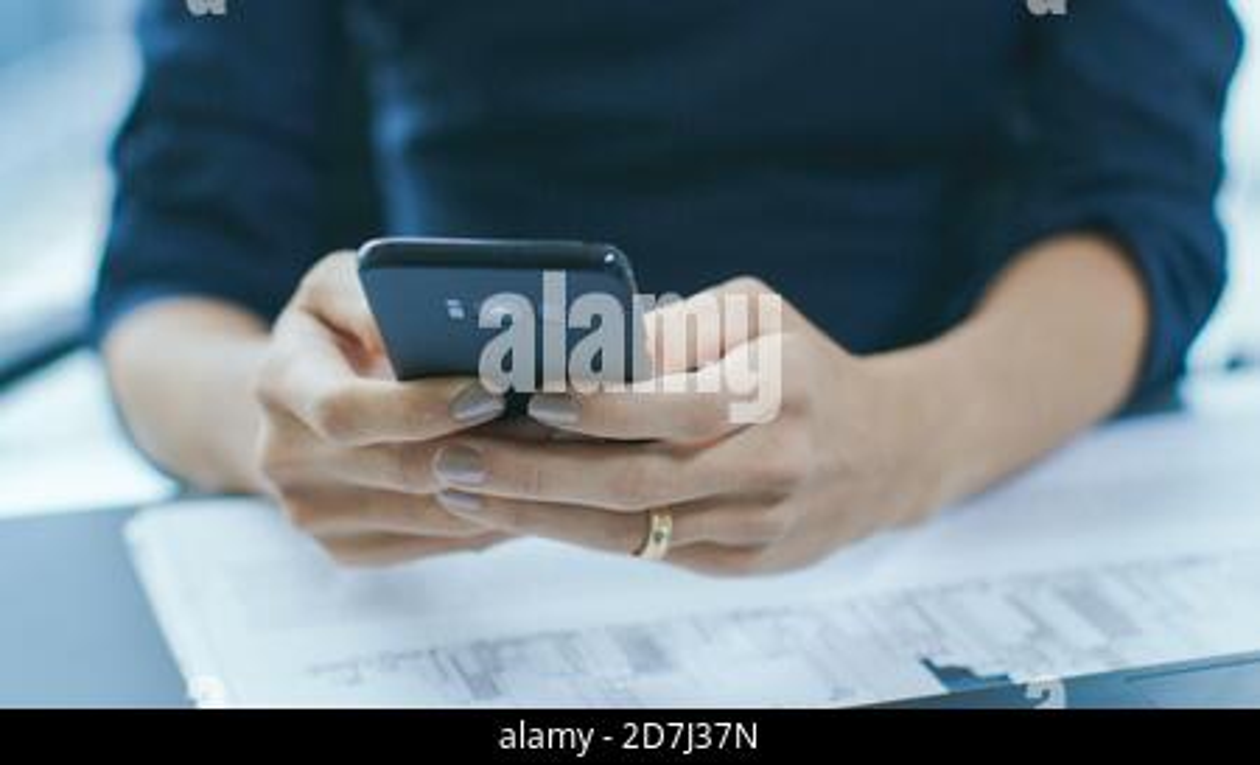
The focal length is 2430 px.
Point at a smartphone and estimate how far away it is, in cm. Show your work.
Position in the image: (505, 309)
Edges: (365, 292), (642, 326)
Size in pixels = √((642 - 365)² + (326 - 292)²) = 279 px
Real size ≈ 7.1 cm
Depth = focal length · real size / size in pixels = 2430 · 7.1 / 279 = 61.8 cm
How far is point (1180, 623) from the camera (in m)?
0.73
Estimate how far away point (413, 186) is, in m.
0.91
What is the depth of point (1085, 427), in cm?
86.0
